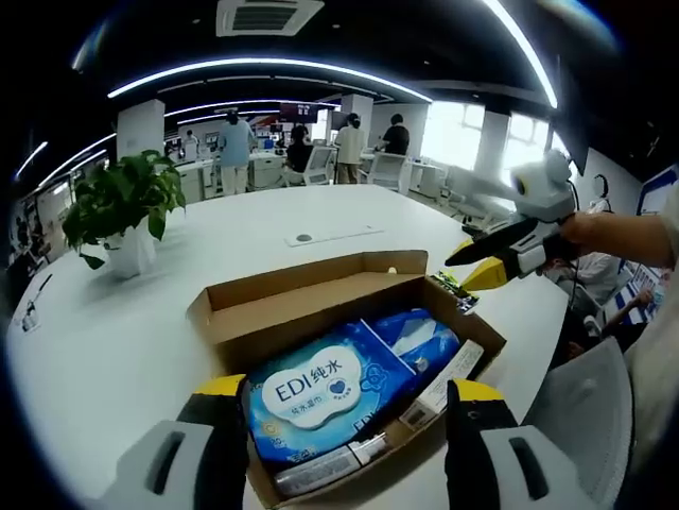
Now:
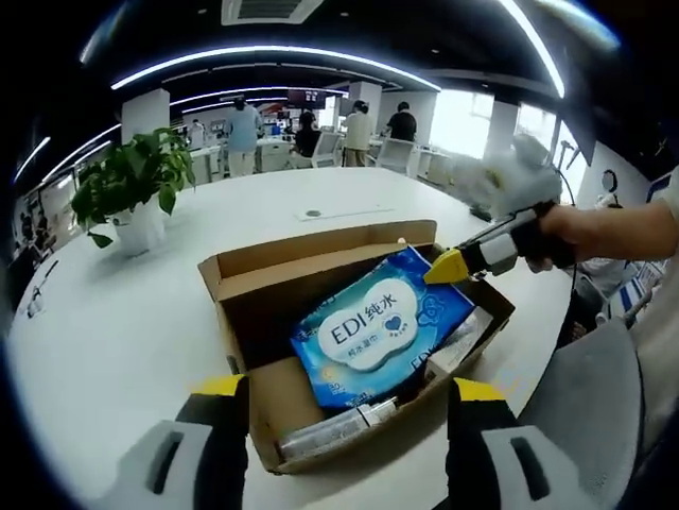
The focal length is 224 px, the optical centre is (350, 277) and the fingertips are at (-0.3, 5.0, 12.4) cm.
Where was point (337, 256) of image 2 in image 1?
[329, 287]
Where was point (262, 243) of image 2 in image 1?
[253, 275]
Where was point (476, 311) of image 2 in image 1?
[466, 346]
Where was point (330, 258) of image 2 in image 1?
[321, 292]
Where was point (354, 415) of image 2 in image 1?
[344, 452]
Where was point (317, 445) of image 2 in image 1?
[311, 481]
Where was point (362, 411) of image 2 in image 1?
[352, 448]
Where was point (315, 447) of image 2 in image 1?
[309, 483]
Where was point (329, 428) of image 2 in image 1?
[321, 465]
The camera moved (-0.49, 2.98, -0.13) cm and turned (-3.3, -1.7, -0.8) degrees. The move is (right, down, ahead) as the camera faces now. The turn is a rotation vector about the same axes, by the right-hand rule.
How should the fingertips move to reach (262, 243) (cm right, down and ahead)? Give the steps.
Match in image 1: (253, 275)
Lens distortion: too large to triangulate
Depth by eye ≈ 33.2 cm
Right of the camera ≈ -13.9 cm
Down from the camera ≈ -5.4 cm
Offset = (right, down, depth) − fingertips = (-13.9, -5.4, 33.2) − (-0.3, 5.0, 12.4) = (-13.6, -10.4, 20.8) cm
Between the fingers? no
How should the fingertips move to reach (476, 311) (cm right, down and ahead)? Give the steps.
Match in image 1: (466, 346)
Lens distortion: too large to triangulate
Depth by eye ≈ 24.1 cm
Right of the camera ≈ 15.5 cm
Down from the camera ≈ 4.2 cm
Offset = (right, down, depth) − fingertips = (15.5, 4.2, 24.1) − (-0.3, 5.0, 12.4) = (15.8, -0.8, 11.7) cm
Between the fingers? no
